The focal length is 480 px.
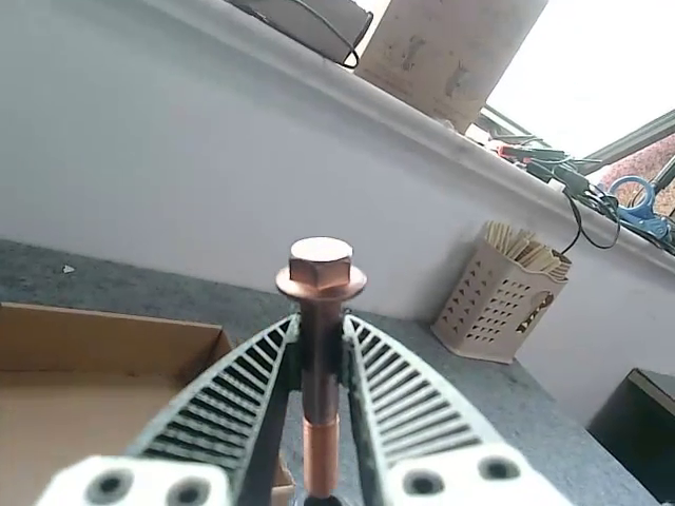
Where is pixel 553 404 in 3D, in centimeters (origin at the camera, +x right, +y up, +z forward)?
(31.1, -21.8, 68.8)

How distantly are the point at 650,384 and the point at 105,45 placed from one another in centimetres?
109.7

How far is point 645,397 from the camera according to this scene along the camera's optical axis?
3.359 ft

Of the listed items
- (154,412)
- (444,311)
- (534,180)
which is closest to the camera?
(154,412)

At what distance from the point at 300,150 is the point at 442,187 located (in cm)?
20.2

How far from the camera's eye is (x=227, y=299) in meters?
0.523

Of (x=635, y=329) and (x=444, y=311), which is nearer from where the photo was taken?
(x=444, y=311)

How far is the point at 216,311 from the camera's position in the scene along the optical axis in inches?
19.36

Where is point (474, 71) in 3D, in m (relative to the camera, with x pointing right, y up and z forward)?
(0.154, 0.205, 0.537)

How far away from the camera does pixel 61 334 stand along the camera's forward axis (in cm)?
31.4

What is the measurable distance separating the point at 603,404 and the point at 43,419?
3.614ft

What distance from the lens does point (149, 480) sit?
7.2 cm

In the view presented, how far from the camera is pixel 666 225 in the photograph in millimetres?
823

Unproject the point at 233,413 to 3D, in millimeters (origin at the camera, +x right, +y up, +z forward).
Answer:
(-20, -31, 92)

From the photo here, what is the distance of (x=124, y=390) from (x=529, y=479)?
0.332 meters

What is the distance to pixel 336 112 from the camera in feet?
1.609

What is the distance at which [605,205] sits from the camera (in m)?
0.673

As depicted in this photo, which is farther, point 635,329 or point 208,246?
point 635,329

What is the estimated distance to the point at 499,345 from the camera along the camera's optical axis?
706 mm

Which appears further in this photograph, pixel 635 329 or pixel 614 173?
pixel 614 173

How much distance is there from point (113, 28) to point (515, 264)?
19.83 inches

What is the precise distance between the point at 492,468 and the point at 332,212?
487mm

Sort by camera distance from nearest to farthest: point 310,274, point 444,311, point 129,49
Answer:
1. point 310,274
2. point 129,49
3. point 444,311
